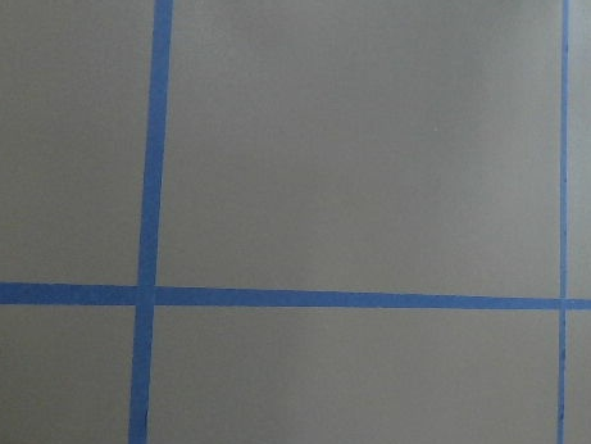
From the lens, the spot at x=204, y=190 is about 33.2 centimetres away.
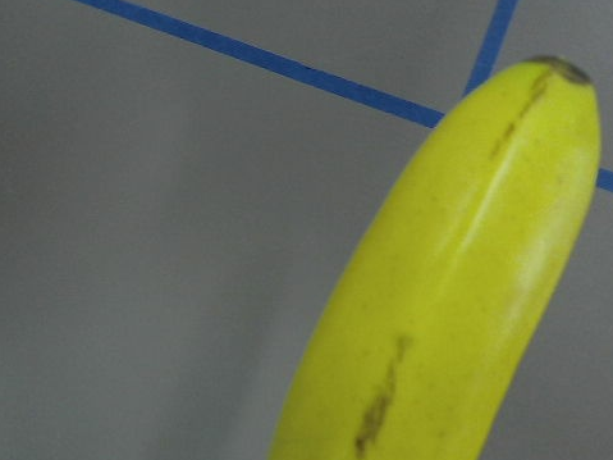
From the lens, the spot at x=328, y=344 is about 13.0 centimetres away.
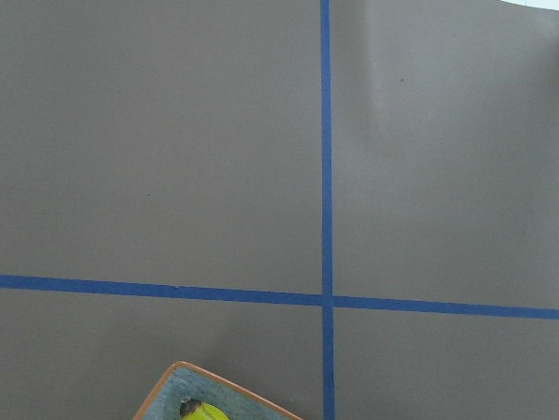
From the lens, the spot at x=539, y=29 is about 57.6 centimetres away.
